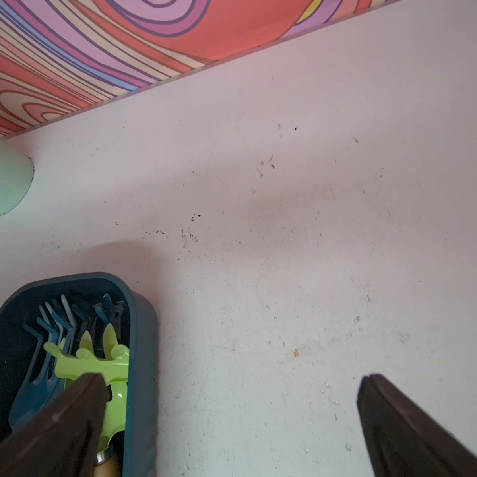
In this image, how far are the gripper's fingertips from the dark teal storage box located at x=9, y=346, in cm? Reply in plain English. It measures 30.9 cm.
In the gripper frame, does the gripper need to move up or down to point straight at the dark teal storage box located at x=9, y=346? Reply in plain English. You'd move down.
